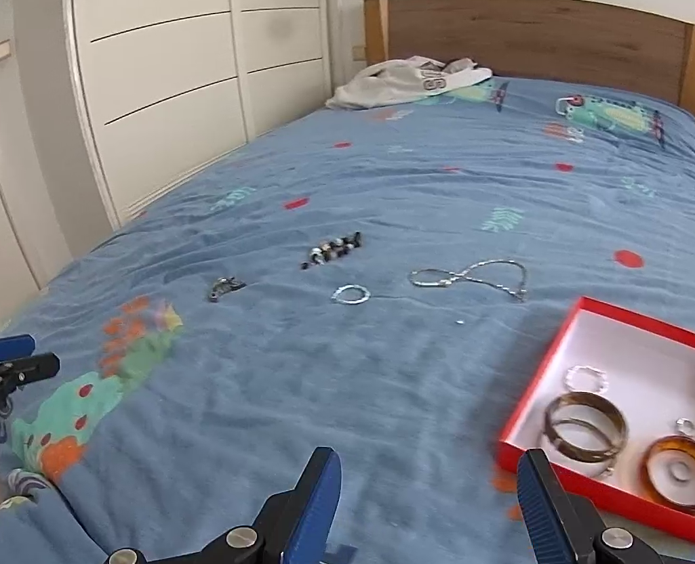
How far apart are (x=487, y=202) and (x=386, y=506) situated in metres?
0.53

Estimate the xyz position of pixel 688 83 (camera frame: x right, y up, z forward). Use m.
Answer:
(1.305, 0.910, 1.151)

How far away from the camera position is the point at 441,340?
40.0cm

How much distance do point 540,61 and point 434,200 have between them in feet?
4.35

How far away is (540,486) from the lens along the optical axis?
83 millimetres

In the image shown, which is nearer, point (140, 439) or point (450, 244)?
point (140, 439)

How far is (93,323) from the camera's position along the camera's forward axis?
0.57 metres

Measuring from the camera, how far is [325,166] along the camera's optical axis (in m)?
0.91

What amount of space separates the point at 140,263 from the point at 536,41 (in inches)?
66.79

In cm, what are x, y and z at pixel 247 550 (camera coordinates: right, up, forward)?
(-2.2, -5.0, 6.7)

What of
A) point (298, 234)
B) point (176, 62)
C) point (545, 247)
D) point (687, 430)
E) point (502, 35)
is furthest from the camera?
point (502, 35)

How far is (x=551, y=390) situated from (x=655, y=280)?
0.26 m

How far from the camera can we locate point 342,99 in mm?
1538

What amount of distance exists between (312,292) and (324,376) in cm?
14.1

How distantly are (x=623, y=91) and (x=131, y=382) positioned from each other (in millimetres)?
1691

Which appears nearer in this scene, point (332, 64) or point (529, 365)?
point (529, 365)

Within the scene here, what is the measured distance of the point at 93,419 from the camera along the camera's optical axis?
408mm

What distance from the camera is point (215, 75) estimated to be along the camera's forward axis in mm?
1486

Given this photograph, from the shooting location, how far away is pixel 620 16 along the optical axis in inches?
47.13

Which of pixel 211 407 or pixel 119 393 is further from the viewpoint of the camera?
pixel 119 393

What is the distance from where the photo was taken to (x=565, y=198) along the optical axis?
2.206ft

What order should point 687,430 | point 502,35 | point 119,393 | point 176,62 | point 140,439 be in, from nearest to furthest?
1. point 687,430
2. point 140,439
3. point 119,393
4. point 176,62
5. point 502,35

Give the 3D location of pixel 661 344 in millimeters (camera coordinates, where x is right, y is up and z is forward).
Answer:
(314, -54, 332)
